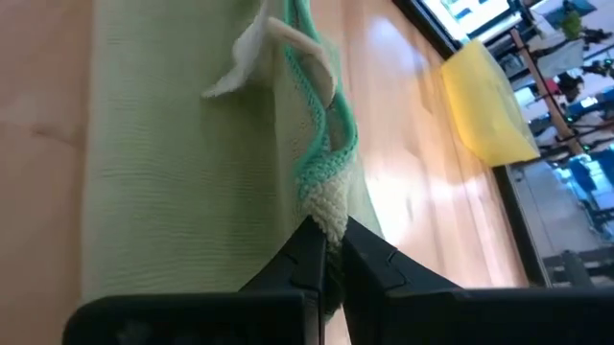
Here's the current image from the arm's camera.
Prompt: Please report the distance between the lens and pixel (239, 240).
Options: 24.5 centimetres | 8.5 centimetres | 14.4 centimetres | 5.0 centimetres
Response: 14.4 centimetres

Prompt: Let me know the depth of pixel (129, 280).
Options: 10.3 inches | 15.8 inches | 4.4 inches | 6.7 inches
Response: 4.4 inches

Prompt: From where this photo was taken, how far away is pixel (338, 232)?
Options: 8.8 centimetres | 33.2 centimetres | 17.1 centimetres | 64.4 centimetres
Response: 8.8 centimetres

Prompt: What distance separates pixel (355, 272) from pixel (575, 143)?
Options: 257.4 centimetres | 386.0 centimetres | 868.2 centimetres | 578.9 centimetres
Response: 386.0 centimetres

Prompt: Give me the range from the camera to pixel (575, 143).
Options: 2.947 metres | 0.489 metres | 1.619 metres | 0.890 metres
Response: 2.947 metres

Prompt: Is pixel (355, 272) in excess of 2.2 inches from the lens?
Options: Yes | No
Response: Yes

